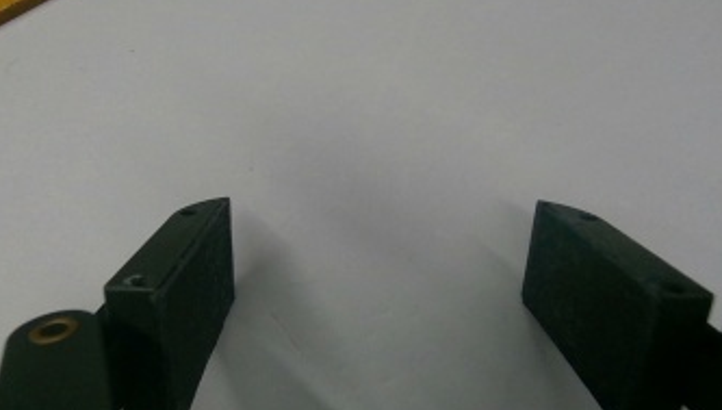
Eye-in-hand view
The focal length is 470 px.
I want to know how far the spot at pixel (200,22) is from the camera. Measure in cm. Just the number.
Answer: 14.6
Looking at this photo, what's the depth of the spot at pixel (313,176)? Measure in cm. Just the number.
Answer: 12.0
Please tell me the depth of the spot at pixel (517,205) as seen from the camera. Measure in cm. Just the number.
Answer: 11.9
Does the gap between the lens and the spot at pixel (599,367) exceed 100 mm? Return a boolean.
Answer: false
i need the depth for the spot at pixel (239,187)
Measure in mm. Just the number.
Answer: 117
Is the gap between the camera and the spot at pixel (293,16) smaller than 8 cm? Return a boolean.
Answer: false
